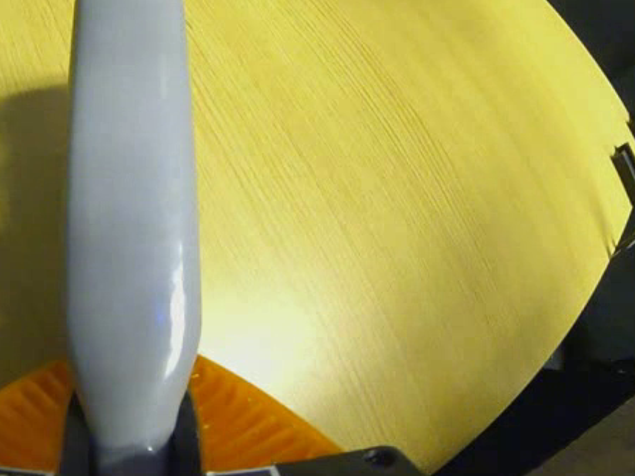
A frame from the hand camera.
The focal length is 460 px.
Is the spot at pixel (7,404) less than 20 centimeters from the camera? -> Yes
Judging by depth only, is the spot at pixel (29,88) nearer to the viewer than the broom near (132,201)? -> No
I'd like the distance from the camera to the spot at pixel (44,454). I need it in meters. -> I'd say 0.080 meters.
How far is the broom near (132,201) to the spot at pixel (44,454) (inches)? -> Approximately 2.8 inches.
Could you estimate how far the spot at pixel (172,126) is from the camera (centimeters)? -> 10.4 centimeters from the camera.
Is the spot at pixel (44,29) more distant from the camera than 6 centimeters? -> Yes
